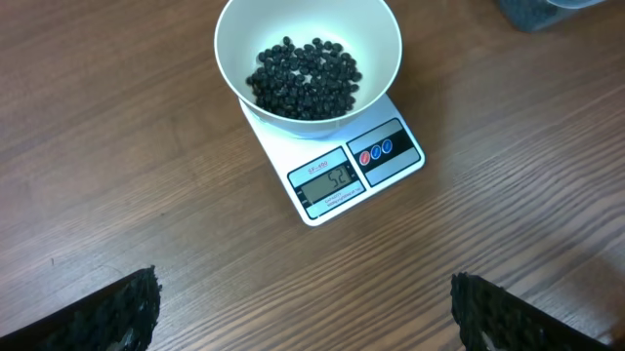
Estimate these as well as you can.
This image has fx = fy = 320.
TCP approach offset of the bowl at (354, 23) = 30.0 centimeters
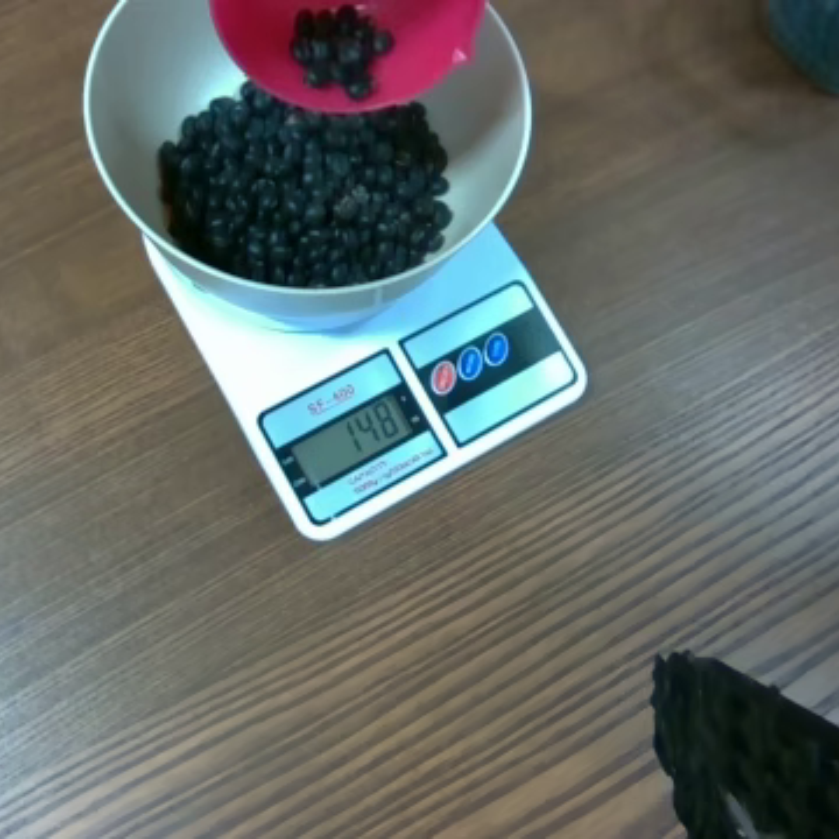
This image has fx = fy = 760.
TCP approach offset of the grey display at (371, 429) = 22.7 centimeters
